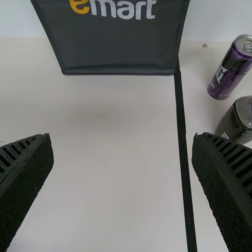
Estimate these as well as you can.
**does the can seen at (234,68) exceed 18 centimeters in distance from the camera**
Yes

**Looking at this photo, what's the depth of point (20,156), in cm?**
About 9.3 centimeters

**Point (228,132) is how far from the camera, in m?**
About 0.392 meters

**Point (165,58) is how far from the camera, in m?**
About 0.485 meters

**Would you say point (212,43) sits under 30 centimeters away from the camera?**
No

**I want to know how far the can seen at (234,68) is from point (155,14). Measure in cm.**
About 18.7 centimeters

